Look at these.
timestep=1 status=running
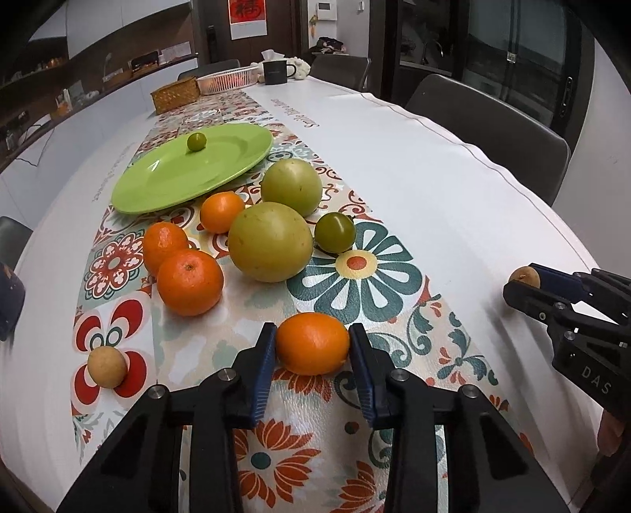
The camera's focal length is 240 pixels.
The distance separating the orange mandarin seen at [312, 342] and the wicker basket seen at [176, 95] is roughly 91 centimetres.
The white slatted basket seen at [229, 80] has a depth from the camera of 64 centimetres.
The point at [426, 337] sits 13 centimetres from the camera.
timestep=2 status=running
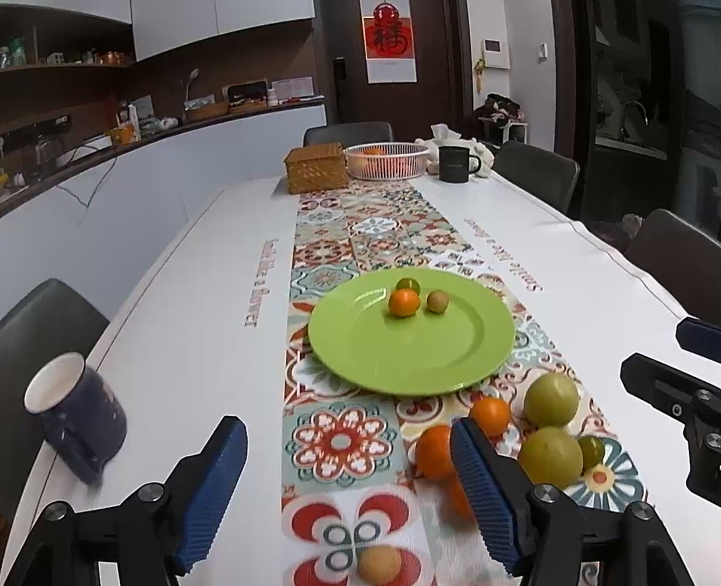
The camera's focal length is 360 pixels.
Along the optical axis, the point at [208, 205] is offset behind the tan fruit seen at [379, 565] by 78 centimetres.
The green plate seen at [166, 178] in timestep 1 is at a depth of 25 centimetres.
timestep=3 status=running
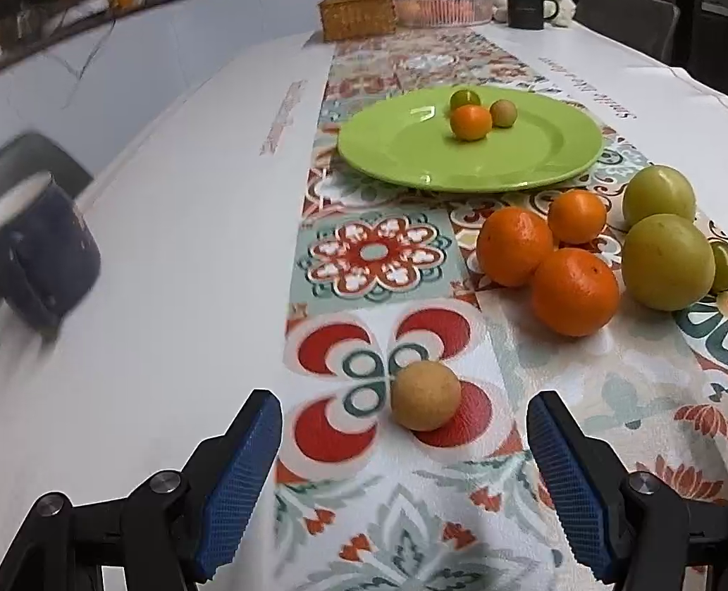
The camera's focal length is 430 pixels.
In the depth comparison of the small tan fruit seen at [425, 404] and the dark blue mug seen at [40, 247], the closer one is the small tan fruit.
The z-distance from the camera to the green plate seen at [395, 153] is 33 centimetres.
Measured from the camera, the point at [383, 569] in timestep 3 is 13 centimetres away.
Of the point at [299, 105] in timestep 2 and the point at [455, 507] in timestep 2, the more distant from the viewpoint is the point at [299, 105] in timestep 2.
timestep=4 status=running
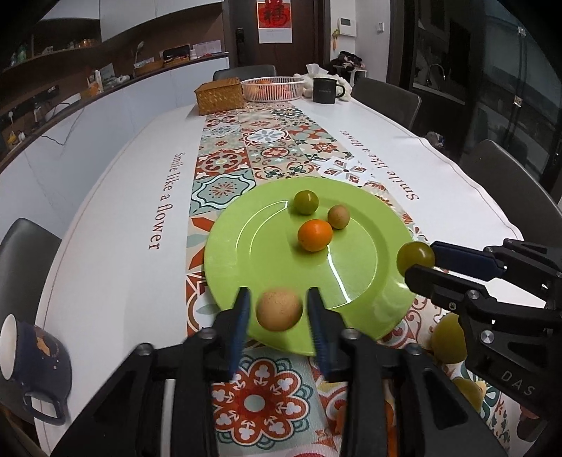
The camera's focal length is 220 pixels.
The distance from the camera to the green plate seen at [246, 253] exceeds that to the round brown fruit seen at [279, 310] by 11 centimetres.
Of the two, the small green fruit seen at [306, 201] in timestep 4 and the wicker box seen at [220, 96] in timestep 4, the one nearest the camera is the small green fruit.
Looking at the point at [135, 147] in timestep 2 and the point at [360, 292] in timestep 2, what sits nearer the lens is the point at [360, 292] in timestep 2.
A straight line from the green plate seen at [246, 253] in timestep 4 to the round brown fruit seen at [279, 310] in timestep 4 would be 12 centimetres long.
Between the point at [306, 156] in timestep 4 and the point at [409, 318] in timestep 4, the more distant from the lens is the point at [306, 156] in timestep 4.
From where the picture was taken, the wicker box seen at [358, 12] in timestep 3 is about 77 centimetres away.
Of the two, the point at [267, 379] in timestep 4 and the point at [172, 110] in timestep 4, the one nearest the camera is the point at [267, 379] in timestep 4.
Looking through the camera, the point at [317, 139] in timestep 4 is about 41 centimetres away.
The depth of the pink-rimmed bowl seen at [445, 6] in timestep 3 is 77 centimetres.
